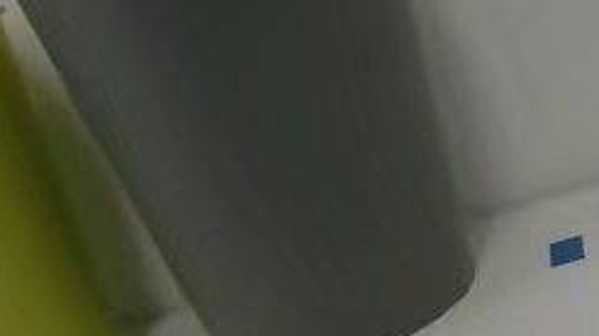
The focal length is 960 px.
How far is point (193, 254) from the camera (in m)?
0.489
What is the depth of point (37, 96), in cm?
62.1
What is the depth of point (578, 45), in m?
0.591
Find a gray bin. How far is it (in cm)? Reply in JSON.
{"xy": [266, 93], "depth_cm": 43.7}
